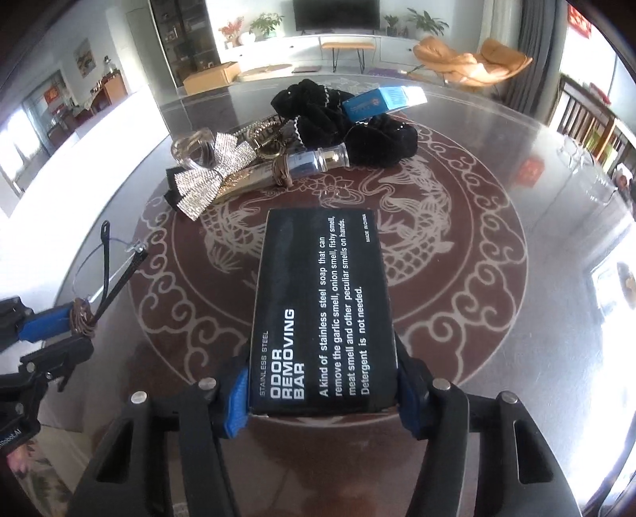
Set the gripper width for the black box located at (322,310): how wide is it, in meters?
0.061 meters

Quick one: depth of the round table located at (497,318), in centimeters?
13.6 centimeters

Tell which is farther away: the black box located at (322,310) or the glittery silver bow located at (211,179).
the glittery silver bow

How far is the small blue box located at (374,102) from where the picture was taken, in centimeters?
17.1 centimeters

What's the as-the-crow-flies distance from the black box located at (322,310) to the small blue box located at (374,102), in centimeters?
18.2 centimeters

